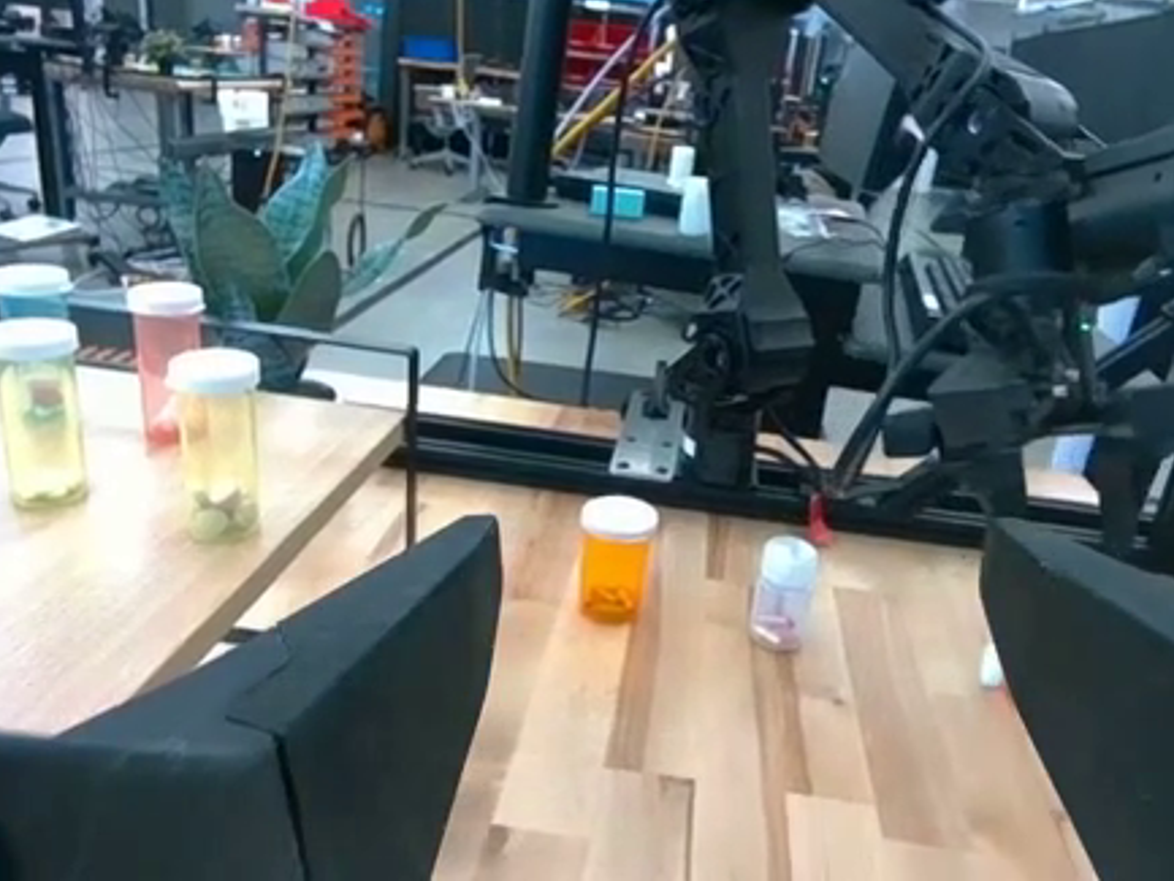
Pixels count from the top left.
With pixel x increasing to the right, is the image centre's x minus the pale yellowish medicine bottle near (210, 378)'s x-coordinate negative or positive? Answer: positive
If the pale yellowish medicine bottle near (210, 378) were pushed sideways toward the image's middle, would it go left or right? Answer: right
